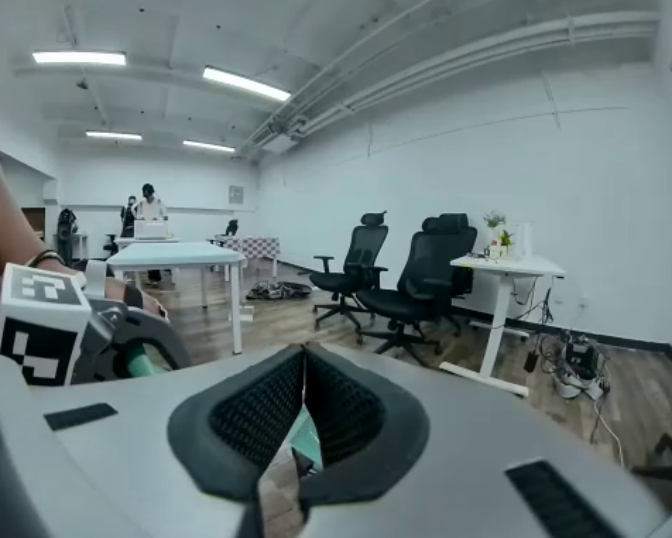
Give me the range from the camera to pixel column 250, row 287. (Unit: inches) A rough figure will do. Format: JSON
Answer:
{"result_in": 124}
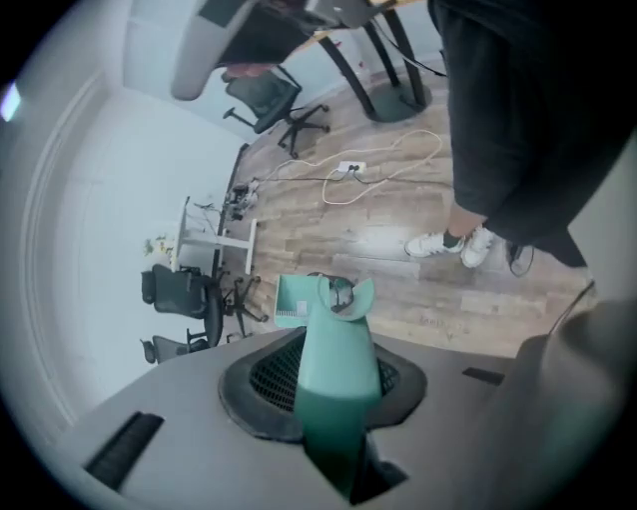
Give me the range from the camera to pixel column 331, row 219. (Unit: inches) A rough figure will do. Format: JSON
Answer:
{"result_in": 39}
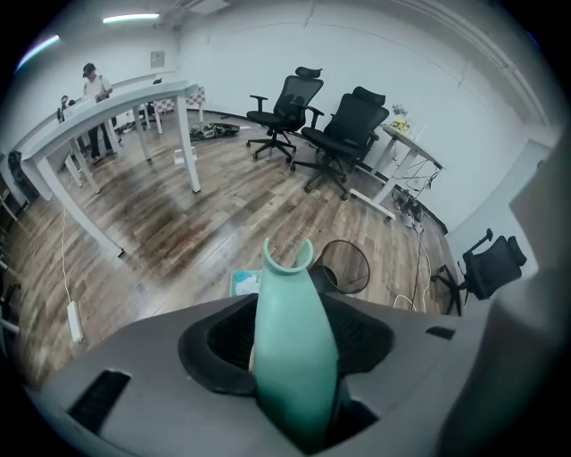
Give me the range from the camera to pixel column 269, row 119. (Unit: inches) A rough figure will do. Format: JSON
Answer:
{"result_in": 45}
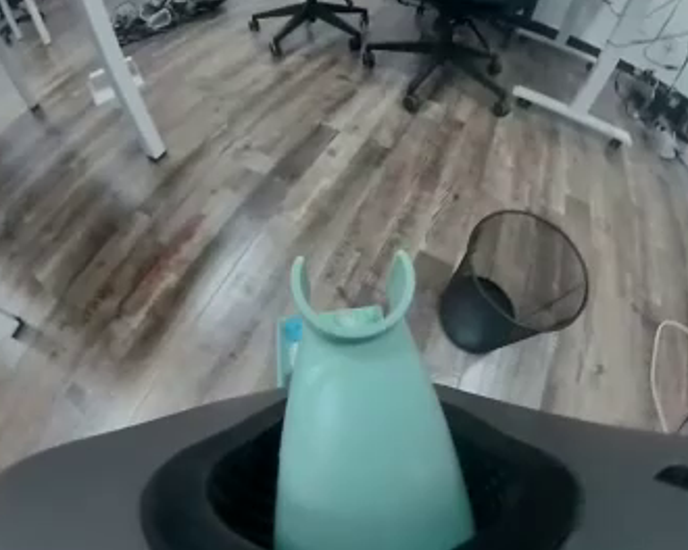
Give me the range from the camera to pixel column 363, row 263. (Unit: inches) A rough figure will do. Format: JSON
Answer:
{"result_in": 31}
